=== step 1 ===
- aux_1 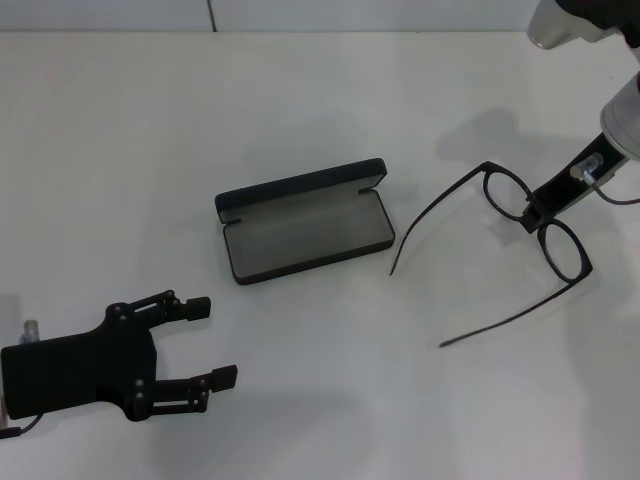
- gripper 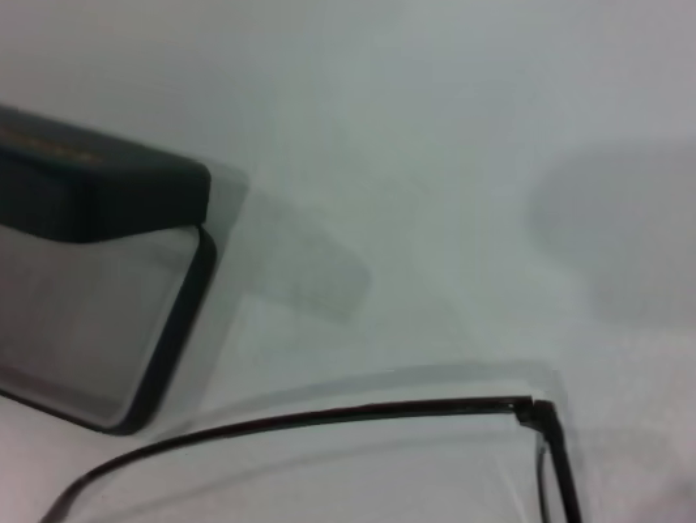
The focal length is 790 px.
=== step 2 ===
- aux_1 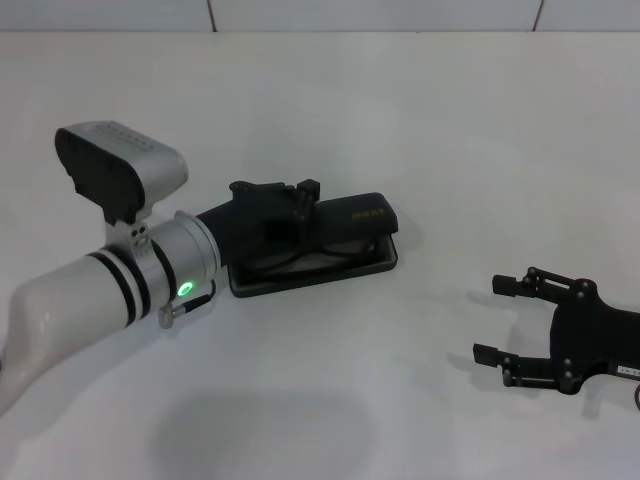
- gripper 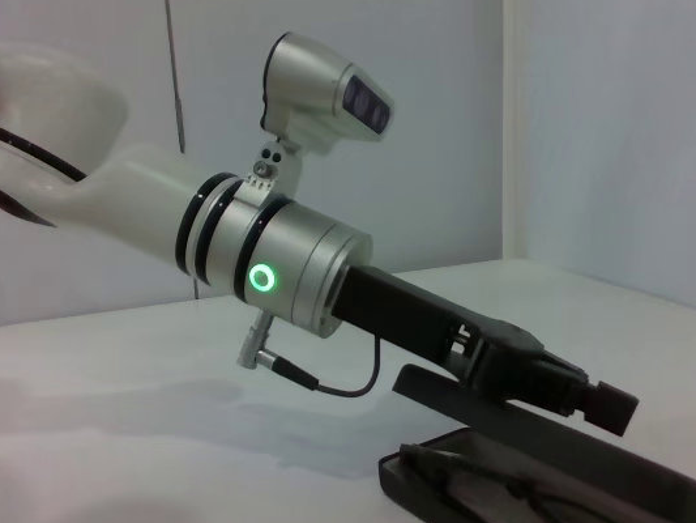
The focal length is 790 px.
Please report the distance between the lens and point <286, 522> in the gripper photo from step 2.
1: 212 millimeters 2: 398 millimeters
2
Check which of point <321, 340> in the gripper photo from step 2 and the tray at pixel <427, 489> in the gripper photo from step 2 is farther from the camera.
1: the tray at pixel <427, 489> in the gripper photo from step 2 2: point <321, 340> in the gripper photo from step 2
2
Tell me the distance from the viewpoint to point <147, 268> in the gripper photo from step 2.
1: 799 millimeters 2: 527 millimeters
1
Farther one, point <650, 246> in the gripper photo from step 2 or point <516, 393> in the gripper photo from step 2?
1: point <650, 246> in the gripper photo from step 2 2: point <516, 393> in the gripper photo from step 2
1
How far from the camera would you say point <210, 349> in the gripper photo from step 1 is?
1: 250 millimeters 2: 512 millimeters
1
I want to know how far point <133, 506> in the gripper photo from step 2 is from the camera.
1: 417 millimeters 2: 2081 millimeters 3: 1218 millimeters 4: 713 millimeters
1
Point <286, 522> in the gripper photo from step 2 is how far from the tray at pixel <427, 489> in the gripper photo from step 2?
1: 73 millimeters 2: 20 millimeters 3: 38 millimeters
1
